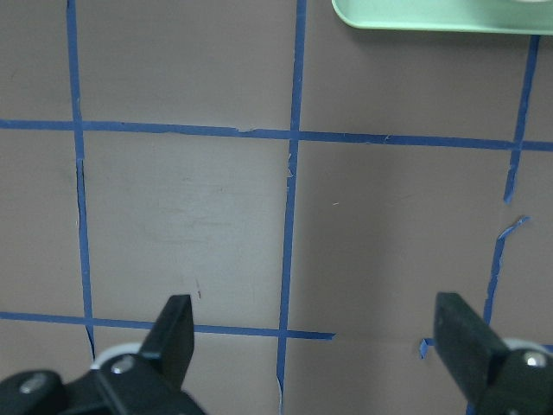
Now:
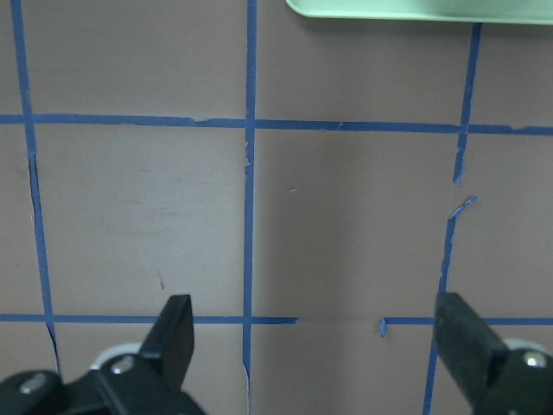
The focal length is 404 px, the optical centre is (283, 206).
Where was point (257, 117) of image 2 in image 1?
[301, 128]
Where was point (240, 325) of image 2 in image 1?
[275, 338]
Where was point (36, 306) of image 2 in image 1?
[77, 308]
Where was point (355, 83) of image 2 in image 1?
[404, 96]
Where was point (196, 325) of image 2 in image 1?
[230, 335]
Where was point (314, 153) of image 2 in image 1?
[359, 166]
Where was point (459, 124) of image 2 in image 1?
[512, 140]
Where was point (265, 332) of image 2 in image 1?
[301, 346]
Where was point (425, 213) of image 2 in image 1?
[472, 232]
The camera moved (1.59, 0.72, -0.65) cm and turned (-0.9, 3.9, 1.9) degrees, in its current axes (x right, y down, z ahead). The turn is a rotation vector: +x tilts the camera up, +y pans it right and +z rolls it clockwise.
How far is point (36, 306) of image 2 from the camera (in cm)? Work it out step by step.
Same point in image 1: (77, 308)
Lens distortion: small
Without the rotation = (77, 308) rotated by (0.9, -3.9, -1.9) degrees = (46, 312)
Disparity in x = 46 − 36 = 10 px
Pixels from centre = 46 − 283 = -237 px
Depth = (focal length × move right − pixels from centre × move ahead) / disparity = (404 × 1.59 − (-237) × (-0.65)) / 10 = (642.36 − 154.05) / 10 = 488.31 / 10 = 48.8 cm
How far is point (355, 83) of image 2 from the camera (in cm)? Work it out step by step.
Same point in image 1: (404, 96)
Lens distortion: small
Without the rotation = (404, 96) rotated by (0.9, -3.9, -1.9) degrees = (371, 88)
Disparity in x = 371 − 355 = 16 px
Pixels from centre = 371 − 283 = 88 px
Depth = (focal length × move right − pixels from centre × move ahead) / disparity = (404 × 1.59 − 88 × (-0.65)) / 16 = (642.36 − (-57.2)) / 16 = 699.56 / 16 = 43.7 cm
